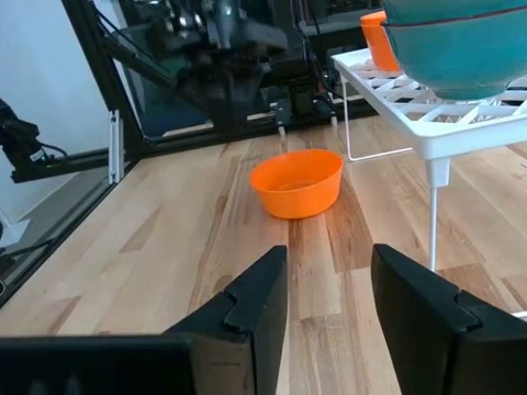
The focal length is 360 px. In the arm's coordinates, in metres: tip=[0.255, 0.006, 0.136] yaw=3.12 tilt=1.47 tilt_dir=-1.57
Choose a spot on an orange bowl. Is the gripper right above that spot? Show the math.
Orange bowl: at (296, 179)
Spot straight below the gripper: below the image
Error right in the image ≈ -0.041 m
Error up in the image ≈ 0.372 m
Image right, in the arm's axes = (cos(yaw), sin(yaw)) = (cos(3.12), sin(3.12)) = (-1.000, 0.022)
Image up, in the arm's axes = (-sin(yaw), cos(yaw)) = (-0.022, -1.000)
Move = error right × image right + error up × image up = -0.041 × (-1.000, 0.022) + 0.372 × (-0.022, -1.000) = (0.033, -0.373) m
Target = tip + move = (0.255, 0.006) + (0.033, -0.373) = (0.288, -0.367) m
Length of the move = √(0.033² + (-0.373)²) = 0.374 m
Lined up (within 0.02 m)? 0.374 ≥ 0.02, so no
